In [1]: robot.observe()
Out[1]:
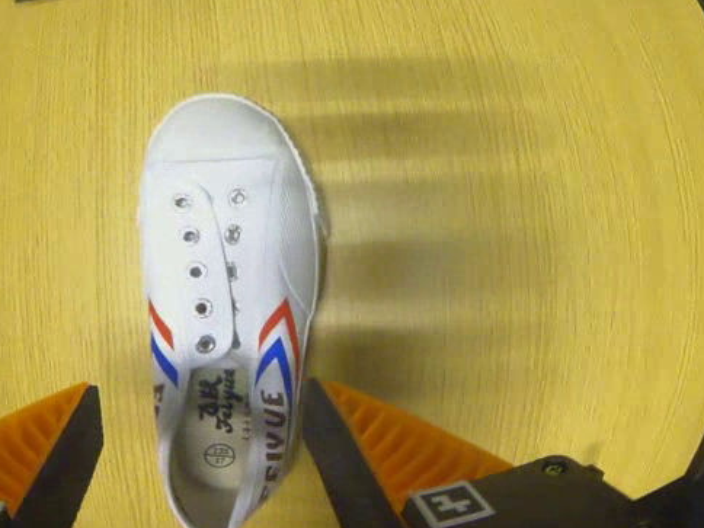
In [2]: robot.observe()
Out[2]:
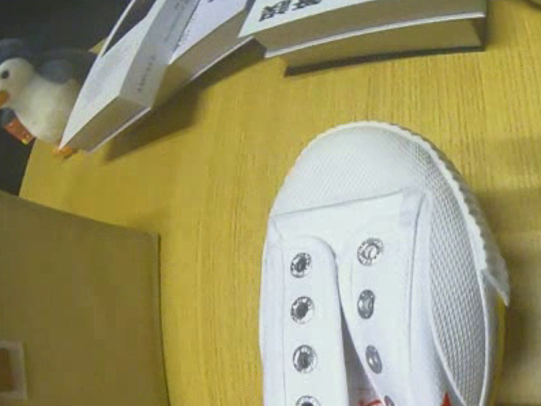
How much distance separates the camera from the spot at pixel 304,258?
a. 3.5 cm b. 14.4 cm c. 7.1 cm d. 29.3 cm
b
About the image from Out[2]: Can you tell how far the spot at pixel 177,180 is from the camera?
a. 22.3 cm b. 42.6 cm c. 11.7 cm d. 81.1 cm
b
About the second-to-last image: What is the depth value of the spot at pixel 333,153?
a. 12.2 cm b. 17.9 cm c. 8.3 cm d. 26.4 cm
d
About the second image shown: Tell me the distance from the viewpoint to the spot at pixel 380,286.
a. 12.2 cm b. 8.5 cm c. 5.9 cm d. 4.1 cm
a
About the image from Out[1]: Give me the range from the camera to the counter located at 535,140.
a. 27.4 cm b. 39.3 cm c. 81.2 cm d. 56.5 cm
a
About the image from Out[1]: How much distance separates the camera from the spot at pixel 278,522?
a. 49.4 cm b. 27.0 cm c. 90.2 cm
b
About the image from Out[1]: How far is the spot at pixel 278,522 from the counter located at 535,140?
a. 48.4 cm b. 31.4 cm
b
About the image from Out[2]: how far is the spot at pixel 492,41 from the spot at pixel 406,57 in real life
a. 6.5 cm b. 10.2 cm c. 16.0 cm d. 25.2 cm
a
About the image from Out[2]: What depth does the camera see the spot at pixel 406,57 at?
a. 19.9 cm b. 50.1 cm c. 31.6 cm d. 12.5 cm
c
